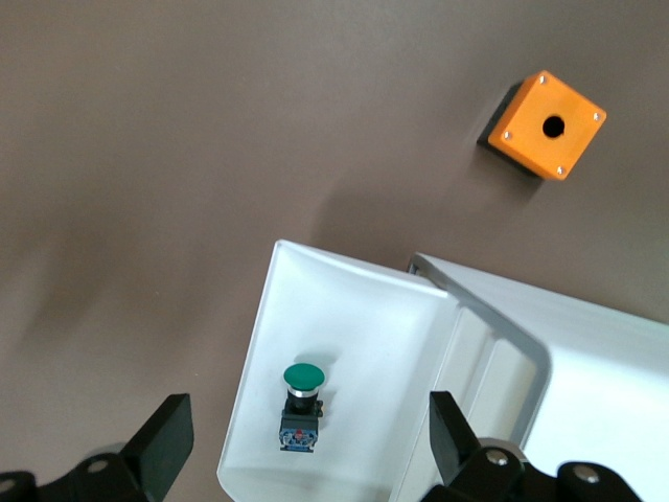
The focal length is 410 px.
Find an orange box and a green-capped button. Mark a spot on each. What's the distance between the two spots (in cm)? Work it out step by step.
Orange box: pixel (545, 124), depth ≈ 38.2 cm
Green-capped button: pixel (303, 377), depth ≈ 37.3 cm
Gap in the image plane ≈ 32.9 cm
Depth gap = 38.2 - 37.3 = 0.9 cm
Straight-line distance = sqrt(gap in the image plane^2 + depth gap^2) = sqrt(32.9^2 + 0.9^2) = 32.9 cm
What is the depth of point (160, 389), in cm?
48.9
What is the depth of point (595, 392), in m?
0.194
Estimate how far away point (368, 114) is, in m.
0.432
